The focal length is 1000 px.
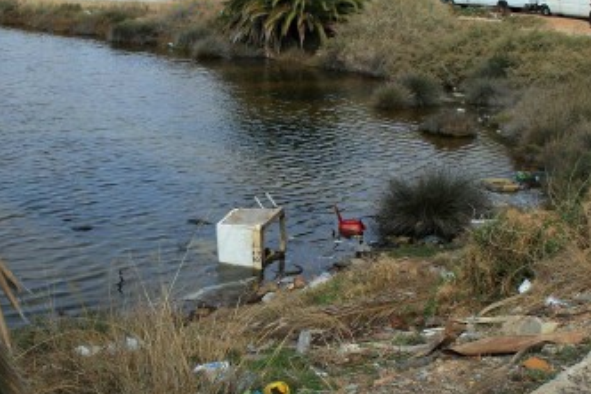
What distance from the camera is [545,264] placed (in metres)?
9.42

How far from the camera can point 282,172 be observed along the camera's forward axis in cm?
2146

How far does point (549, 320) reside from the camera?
7.73 m

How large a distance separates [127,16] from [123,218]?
51236 mm

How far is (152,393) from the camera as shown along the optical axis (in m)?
5.92

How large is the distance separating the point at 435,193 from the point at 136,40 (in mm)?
45487

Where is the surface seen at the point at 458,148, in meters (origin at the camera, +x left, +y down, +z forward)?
(-4.08, -1.20, 25.38)

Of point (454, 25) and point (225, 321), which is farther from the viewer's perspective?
point (454, 25)

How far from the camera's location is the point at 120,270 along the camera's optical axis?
43.6ft

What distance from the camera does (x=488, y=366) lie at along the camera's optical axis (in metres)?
6.48

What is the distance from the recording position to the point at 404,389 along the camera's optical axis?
20.6 feet

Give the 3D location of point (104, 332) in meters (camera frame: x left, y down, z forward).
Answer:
(1.69, 1.20, 8.69)

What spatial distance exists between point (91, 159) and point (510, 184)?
8920 millimetres

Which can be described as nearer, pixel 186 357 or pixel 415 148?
pixel 186 357

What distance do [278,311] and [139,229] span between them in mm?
6417

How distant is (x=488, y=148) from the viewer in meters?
25.7

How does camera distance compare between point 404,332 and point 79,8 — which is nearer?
point 404,332

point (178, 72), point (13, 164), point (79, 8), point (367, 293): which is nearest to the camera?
point (367, 293)

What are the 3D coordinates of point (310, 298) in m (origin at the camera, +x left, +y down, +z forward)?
(-0.16, 1.09, 10.68)

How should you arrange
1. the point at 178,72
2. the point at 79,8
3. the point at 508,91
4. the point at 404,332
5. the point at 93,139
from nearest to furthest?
the point at 404,332 → the point at 93,139 → the point at 508,91 → the point at 178,72 → the point at 79,8

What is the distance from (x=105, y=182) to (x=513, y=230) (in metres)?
11.2

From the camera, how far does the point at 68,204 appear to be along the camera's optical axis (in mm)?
17392

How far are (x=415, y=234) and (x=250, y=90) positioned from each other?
2156 cm
